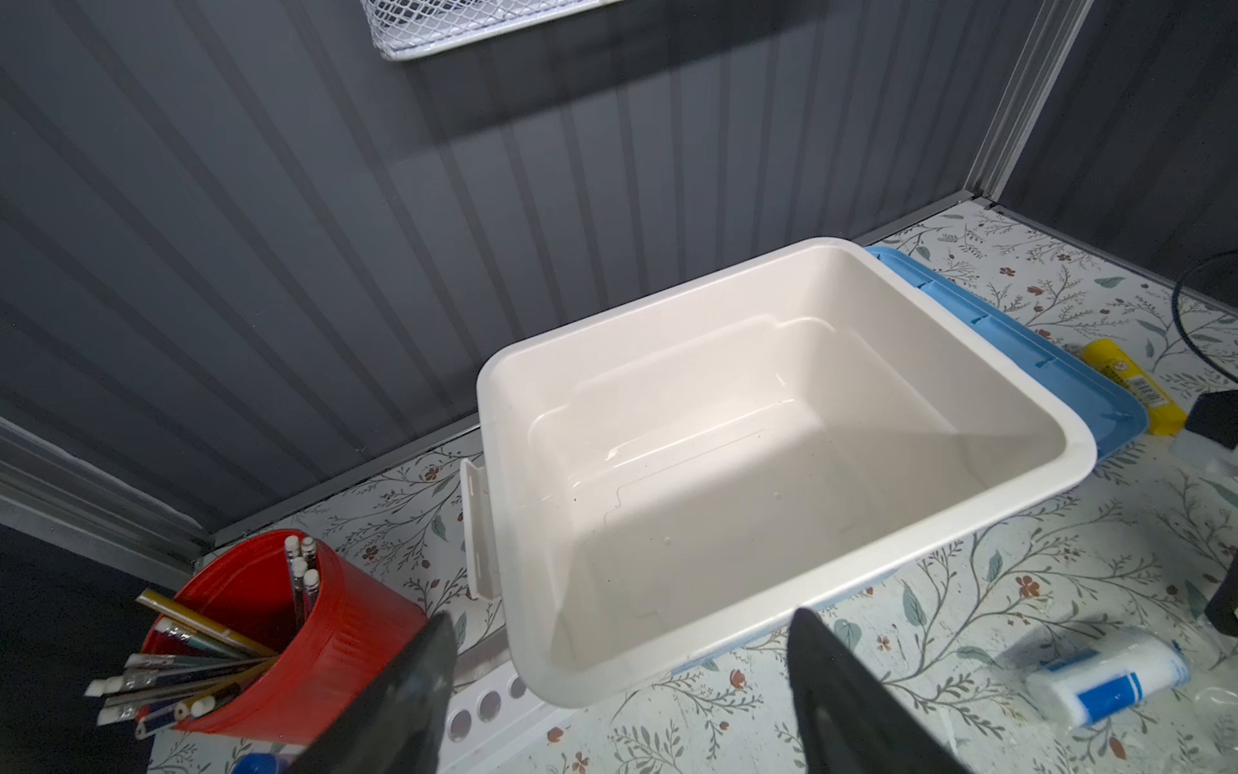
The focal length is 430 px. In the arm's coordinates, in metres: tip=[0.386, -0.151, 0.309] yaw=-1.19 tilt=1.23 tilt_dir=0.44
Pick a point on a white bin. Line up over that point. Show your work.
White bin: pixel (758, 433)
Where the gripper would land: (687, 768)
Gap right in the image ≈ 0.106 m
Gap up in the image ≈ 0.253 m
Image right, in the arm's axes = (cos(yaw), sin(yaw)) = (cos(-1.19), sin(-1.19)) = (0.372, -0.928)
Image up, in the arm's axes = (-sin(yaw), cos(yaw)) = (0.928, 0.372)
Move = gap right * image right + gap up * image up = 0.106 * (0.372, -0.928) + 0.253 * (0.928, 0.372) = (0.274, -0.004) m
Target = tip + move = (0.386, -0.151) + (0.274, -0.004) = (0.660, -0.155) m
Length of the move = sqrt(0.274^2 + (-0.004)^2) = 0.274 m
Lined up before the move (within 0.02 m)? 0.274 >= 0.02, so no
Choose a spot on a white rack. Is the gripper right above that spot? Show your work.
White rack: pixel (414, 28)
Where the gripper would land: (687, 768)
Gap right in the image ≈ -0.091 m
Gap up in the image ≈ 0.259 m
Image right, in the arm's axes = (cos(yaw), sin(yaw)) = (cos(-1.19), sin(-1.19)) = (0.372, -0.928)
Image up, in the arm's axes = (-sin(yaw), cos(yaw)) = (0.928, 0.372)
Move = gap right * image right + gap up * image up = -0.091 * (0.372, -0.928) + 0.259 * (0.928, 0.372) = (0.207, 0.181) m
Target = tip + move = (0.386, -0.151) + (0.207, 0.181) = (0.593, 0.030) m
Length of the move = sqrt(0.207^2 + 0.181^2) = 0.275 m
Lined up (within 0.02 m)? 0.275 >= 0.02, so no
